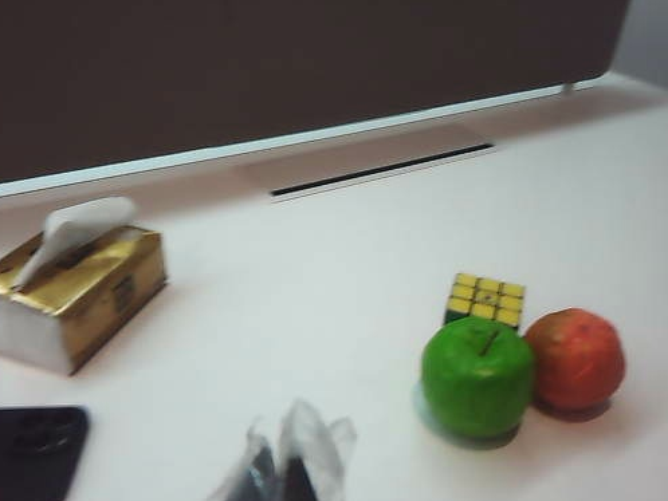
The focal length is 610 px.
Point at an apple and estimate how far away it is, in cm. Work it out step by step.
Pixel: (478, 363)
Edge pixels: (477, 318), (477, 437)
Apparent size = 437 - 318 = 119 px
Real size ≈ 8.2 cm
Depth = focal length * real size / apparent size = 610 * 8.2 / 119 = 42.0 cm
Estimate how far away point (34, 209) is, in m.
0.696
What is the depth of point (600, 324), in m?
0.449
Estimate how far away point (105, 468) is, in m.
0.406
